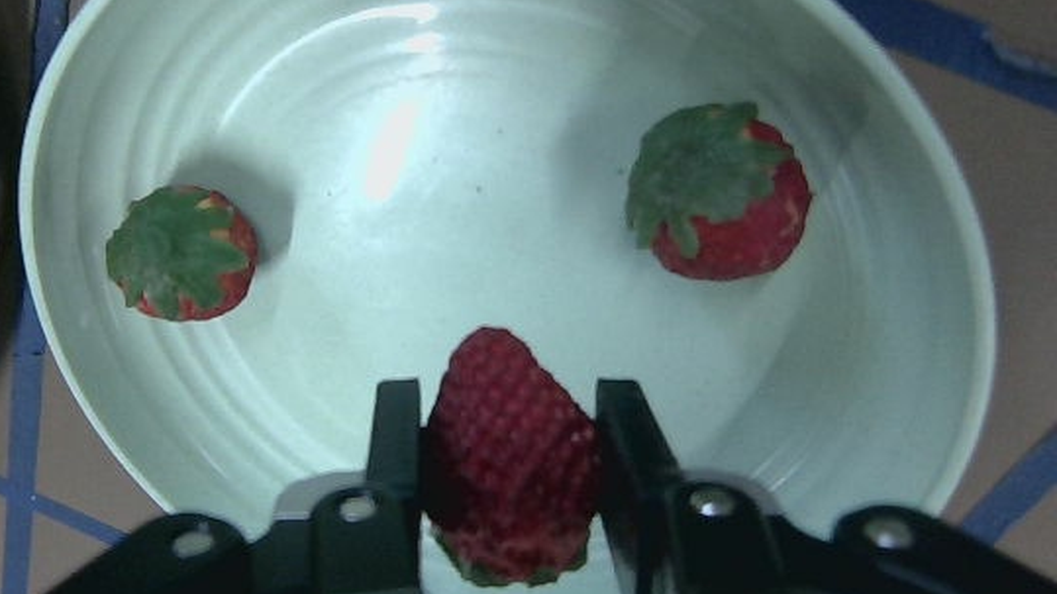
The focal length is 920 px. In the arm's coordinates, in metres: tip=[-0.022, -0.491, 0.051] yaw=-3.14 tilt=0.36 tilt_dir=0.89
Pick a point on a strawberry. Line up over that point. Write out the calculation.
Strawberry: pixel (510, 442)
Spot straight below the gripper: (510, 432)
Error right in the picture ~ 0.003 m
Error up in the picture ~ 0.014 m
Picture right, in the arm's axes = (cos(yaw), sin(yaw)) = (cos(-3.14), sin(-3.14)) = (-1.000, -0.002)
Picture up, in the arm's axes = (-sin(yaw), cos(yaw)) = (0.002, -1.000)
Move = error right * picture right + error up * picture up = 0.003 * (-1.000, -0.002) + 0.014 * (0.002, -1.000) = (-0.003, -0.014) m
Target = tip + move = (-0.022, -0.491) + (-0.003, -0.014) = (-0.025, -0.505) m
Length of the move = sqrt((-0.003)**2 + (-0.014)**2) = 0.014 m
Already lined up (within 0.02 m)? 0.014 < 0.02, so yes
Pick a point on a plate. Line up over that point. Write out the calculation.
Plate: pixel (418, 53)
Spot straight below the gripper: (510, 432)
Error right in the picture ~ -0.027 m
Error up in the picture ~ 0.054 m
Picture right, in the arm's axes = (cos(yaw), sin(yaw)) = (cos(-3.14), sin(-3.14)) = (-1.000, -0.002)
Picture up, in the arm's axes = (-sin(yaw), cos(yaw)) = (0.002, -1.000)
Move = error right * picture right + error up * picture up = -0.027 * (-1.000, -0.002) + 0.054 * (0.002, -1.000) = (0.027, -0.054) m
Target = tip + move = (-0.022, -0.491) + (0.027, -0.054) = (0.005, -0.545) m
Length of the move = sqrt(0.027**2 + (-0.054)**2) = 0.060 m
Already lined up (within 0.02 m)? 0.060 >= 0.02, so no
